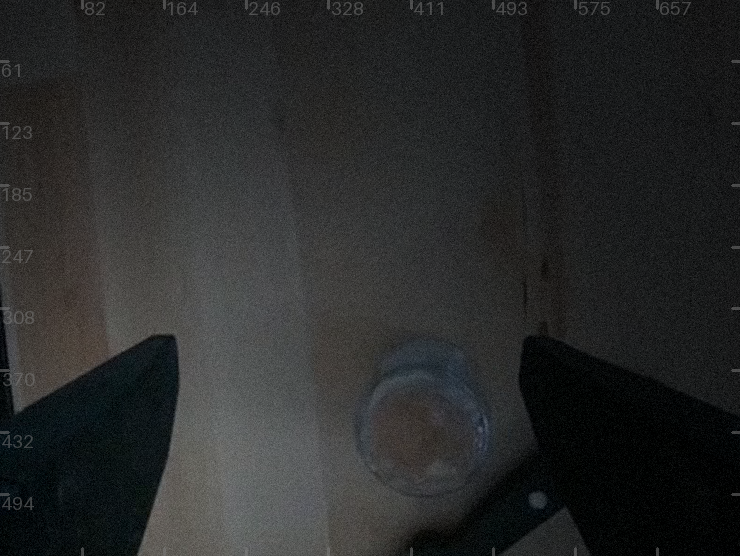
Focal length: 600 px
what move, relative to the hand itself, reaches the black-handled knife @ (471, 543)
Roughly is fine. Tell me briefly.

0.05 m to the right, 0.11 m down and 0.07 m forward to reach the black-handled knife @ (471, 543).

